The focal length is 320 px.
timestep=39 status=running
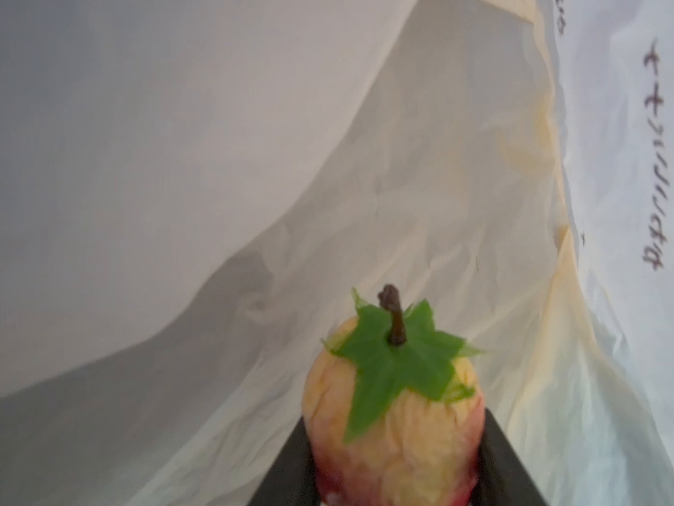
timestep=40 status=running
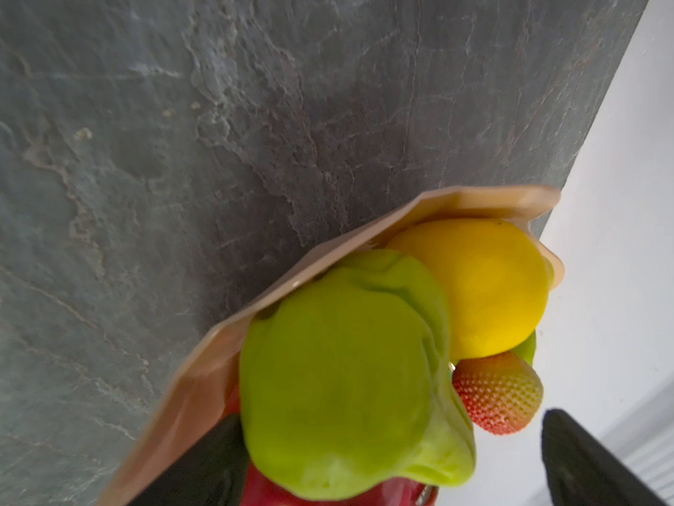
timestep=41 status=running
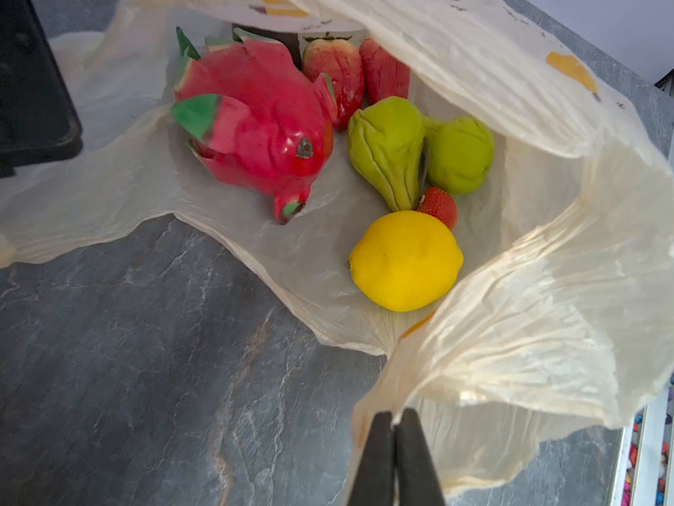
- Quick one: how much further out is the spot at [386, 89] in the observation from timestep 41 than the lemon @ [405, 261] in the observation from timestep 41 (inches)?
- 3.2 inches
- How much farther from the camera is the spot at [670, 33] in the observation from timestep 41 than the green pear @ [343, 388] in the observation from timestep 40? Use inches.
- 11.8 inches
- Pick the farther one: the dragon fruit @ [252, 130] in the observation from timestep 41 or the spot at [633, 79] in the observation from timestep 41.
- the spot at [633, 79] in the observation from timestep 41
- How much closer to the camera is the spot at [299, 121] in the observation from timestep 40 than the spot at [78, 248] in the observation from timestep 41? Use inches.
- 5.4 inches
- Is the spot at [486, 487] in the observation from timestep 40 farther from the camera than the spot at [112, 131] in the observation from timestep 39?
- yes
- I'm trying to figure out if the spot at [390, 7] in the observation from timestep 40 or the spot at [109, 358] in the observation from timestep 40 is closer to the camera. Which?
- the spot at [390, 7] in the observation from timestep 40
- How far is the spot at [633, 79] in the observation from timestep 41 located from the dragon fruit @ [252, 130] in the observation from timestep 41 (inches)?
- 20.6 inches
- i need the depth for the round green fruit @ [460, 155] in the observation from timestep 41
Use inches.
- 10.0 inches
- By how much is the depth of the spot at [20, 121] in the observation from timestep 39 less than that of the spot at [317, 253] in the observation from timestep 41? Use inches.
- 6.5 inches
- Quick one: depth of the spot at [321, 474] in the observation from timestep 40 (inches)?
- 3.0 inches
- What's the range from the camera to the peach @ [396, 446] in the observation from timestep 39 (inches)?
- 2.6 inches
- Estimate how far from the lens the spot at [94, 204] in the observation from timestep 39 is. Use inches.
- 4.5 inches
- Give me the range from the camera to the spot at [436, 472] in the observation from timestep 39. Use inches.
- 2.5 inches
